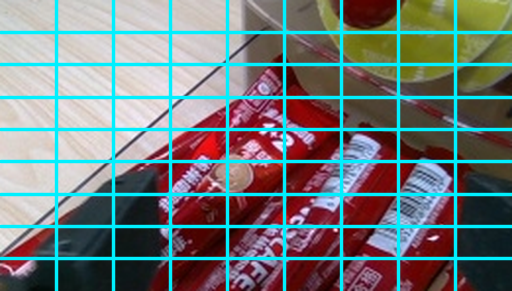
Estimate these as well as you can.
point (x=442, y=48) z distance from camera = 11.2 centimetres
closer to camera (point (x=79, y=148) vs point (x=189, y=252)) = Point (x=189, y=252)
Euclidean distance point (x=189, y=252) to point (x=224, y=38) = 21.5 centimetres
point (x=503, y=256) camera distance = 7.6 centimetres
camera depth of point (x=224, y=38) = 31.4 centimetres
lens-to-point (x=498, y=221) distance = 7.7 centimetres
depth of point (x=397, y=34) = 11.6 centimetres
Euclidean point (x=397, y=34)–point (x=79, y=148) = 19.1 centimetres
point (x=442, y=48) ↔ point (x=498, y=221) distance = 5.2 centimetres
